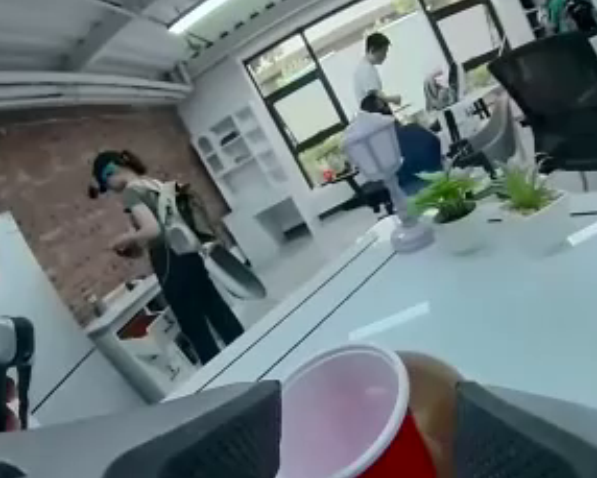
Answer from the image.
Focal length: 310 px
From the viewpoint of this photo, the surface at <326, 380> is 14 cm away.
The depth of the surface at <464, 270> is 29 cm.
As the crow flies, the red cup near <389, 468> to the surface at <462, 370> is 13 cm.
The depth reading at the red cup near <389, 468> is 10 cm.
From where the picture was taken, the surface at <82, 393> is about 140 cm away.
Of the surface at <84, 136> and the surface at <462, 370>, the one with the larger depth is the surface at <84, 136>.
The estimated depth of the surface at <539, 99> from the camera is 102 cm.
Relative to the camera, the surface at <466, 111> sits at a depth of 287 cm.
